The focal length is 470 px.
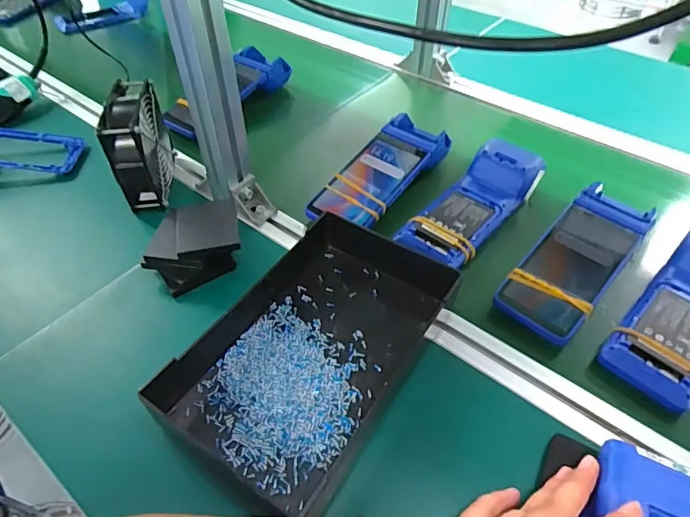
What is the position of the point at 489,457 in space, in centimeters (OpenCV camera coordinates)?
(12.0, 16.6, 39.3)

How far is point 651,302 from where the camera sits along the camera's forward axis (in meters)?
0.47

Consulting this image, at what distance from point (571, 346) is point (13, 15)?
1.28 m

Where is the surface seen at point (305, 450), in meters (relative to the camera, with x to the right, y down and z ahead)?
(-0.032, 0.155, 0.380)

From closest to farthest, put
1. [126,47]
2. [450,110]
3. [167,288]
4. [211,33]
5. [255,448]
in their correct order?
[255,448]
[211,33]
[167,288]
[450,110]
[126,47]

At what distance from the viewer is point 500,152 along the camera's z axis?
1.940 ft

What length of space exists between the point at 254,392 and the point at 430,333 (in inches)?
6.86

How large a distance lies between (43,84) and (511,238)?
2.514 ft

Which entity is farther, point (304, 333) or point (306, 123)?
point (306, 123)

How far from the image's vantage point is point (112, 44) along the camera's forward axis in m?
1.11

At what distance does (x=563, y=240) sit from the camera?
504 millimetres

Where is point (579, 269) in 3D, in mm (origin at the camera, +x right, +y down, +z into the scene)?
(241, 12, 483)

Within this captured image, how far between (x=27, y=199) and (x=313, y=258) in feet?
1.25

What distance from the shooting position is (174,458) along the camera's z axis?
0.39 meters

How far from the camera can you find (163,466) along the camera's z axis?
39.0 cm

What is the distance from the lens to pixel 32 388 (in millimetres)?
418

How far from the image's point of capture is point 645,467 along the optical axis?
325mm

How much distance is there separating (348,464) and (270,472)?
6.2 cm

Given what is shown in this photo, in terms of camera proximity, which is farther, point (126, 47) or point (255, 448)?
point (126, 47)

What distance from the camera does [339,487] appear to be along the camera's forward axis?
14.39 inches

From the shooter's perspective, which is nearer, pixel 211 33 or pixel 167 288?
pixel 211 33

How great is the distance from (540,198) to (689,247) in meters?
0.19

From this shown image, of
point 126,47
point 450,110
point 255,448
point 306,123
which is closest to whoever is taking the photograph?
point 255,448
